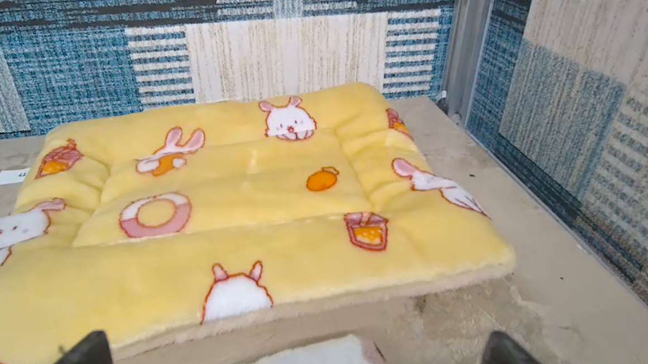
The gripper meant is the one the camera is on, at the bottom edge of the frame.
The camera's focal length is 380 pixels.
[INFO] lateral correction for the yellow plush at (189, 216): left
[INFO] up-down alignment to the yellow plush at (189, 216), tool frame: 80 mm down
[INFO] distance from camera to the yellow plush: 277 mm
